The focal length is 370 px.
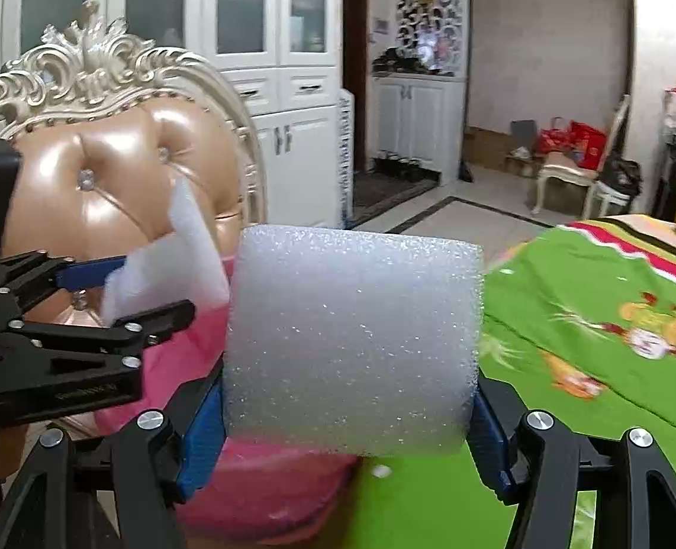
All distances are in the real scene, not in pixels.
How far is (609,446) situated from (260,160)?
2.085 feet

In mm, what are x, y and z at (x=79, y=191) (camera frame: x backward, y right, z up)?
(-317, -284, 86)

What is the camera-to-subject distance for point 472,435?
3.50 inches

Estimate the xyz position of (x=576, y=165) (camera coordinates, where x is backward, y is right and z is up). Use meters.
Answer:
(-2.230, 1.790, 0.801)

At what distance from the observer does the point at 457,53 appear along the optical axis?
2711 mm

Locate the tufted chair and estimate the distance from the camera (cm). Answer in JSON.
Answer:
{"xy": [122, 181], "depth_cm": 36.0}

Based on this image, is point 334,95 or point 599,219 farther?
point 334,95

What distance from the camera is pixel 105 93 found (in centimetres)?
36.7

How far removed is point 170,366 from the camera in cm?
33.7

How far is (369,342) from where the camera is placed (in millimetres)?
95

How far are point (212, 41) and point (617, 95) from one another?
11.660 ft

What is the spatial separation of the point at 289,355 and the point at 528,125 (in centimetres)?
412.3

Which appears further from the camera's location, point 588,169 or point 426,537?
point 588,169

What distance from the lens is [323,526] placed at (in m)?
0.195

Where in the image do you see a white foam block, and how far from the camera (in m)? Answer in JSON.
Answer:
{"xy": [356, 341], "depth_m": 0.095}

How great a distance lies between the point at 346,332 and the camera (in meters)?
0.095

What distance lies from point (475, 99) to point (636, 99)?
2150 millimetres

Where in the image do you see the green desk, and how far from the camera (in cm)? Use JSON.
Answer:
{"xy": [584, 341], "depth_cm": 29.3}

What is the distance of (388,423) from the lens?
9.4cm

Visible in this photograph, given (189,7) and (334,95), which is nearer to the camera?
(189,7)
